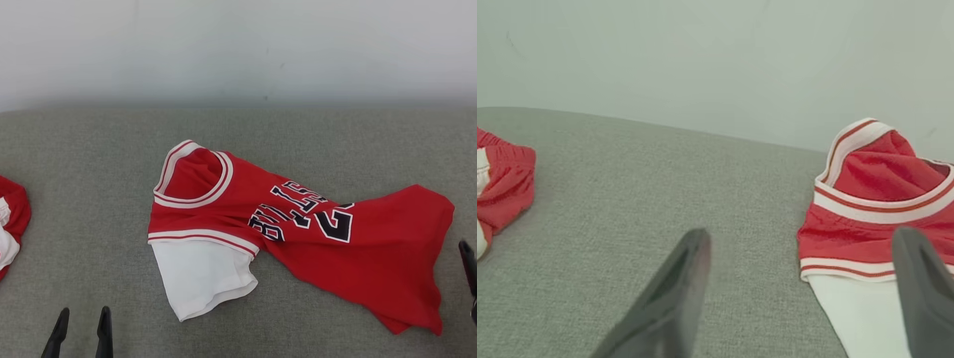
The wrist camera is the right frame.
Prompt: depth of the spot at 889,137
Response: approximately 35.1 centimeters

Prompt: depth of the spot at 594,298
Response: approximately 26.5 centimeters

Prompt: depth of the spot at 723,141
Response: approximately 50.0 centimeters

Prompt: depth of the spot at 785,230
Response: approximately 33.2 centimeters

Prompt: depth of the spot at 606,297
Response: approximately 26.5 centimeters

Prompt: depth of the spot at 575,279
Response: approximately 27.8 centimeters

